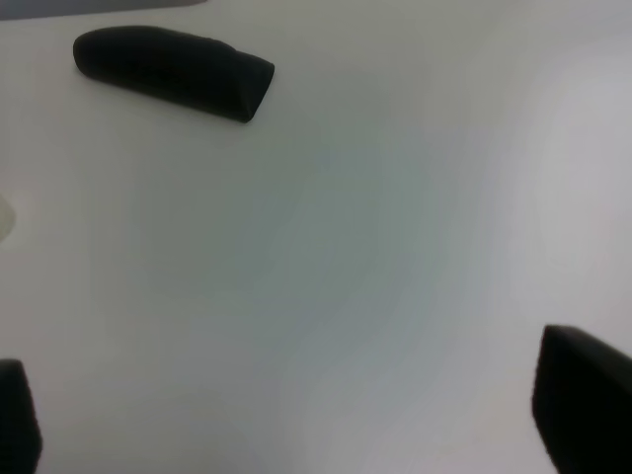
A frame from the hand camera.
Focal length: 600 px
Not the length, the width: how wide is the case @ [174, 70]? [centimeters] To fit around the case @ [174, 70], the fingers should spread 5.9 cm.
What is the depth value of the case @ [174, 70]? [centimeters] The camera sees the case @ [174, 70] at a depth of 52.2 cm.
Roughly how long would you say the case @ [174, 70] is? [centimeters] The actual length of the case @ [174, 70] is close to 18.4 cm.
